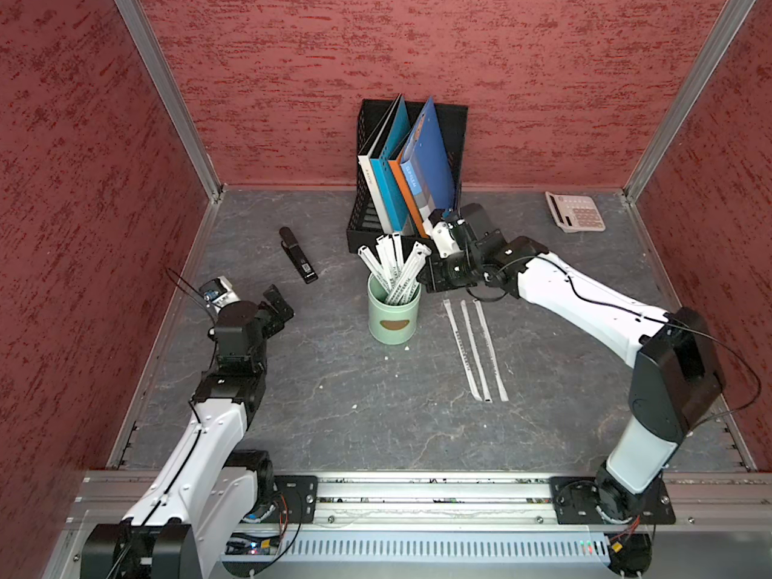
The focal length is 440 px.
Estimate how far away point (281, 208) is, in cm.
119.4
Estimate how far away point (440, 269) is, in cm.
76.4
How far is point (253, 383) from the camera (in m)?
0.632
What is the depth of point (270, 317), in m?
0.769
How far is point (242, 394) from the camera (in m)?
0.599
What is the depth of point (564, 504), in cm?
74.7
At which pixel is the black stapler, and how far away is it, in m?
(289, 244), 1.065 m
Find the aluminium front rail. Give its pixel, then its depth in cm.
(389, 504), 76.6 cm
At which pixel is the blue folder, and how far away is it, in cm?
(431, 172), 101.8 cm
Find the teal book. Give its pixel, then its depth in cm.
(382, 169), 87.9 cm
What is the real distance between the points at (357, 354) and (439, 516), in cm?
33.0
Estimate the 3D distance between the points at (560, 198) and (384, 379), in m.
0.668
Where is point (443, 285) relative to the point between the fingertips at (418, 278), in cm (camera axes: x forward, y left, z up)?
-9.5, -4.0, -0.3
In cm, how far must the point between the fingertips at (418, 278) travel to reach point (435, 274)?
10.8
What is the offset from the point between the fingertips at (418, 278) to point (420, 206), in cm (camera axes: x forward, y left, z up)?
8.2, -0.5, 14.4
